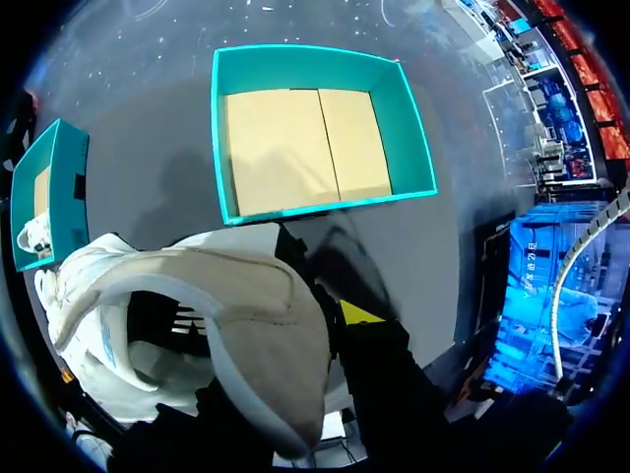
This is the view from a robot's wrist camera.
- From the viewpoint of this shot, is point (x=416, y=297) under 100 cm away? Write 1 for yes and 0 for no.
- 1
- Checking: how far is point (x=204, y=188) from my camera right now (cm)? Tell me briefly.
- 35.5 cm or so.
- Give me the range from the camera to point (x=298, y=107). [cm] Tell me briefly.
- 40.0 cm.
